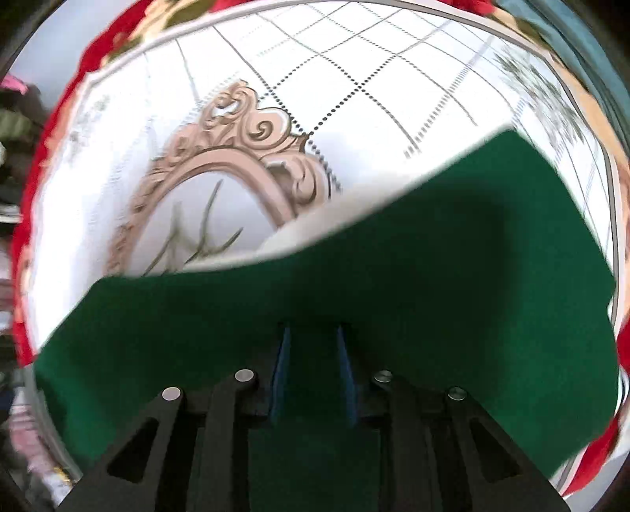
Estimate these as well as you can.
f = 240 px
Q: Which is nearer in depth, the surface at (x=224, y=394) or the surface at (x=174, y=161)?
A: the surface at (x=224, y=394)
Q: From the camera's point of view, which is nearer: the surface at (x=130, y=183) or the surface at (x=483, y=295)?
A: the surface at (x=483, y=295)
Q: nearer the camera? the surface at (x=485, y=190) or the surface at (x=121, y=221)
A: the surface at (x=485, y=190)
Q: Quick check: how far is the surface at (x=121, y=221) from the surface at (x=247, y=134) (inches)?
A: 4.8 inches
Q: How much is the distance from the surface at (x=224, y=394) to the surface at (x=174, y=161) (inches)?
A: 6.3 inches
Q: how far the surface at (x=485, y=190) from the surface at (x=483, y=295)
Measure in inches.
A: 2.2 inches
Q: Find the depth of the surface at (x=247, y=134). Measure in inches.
A: 5.3 inches
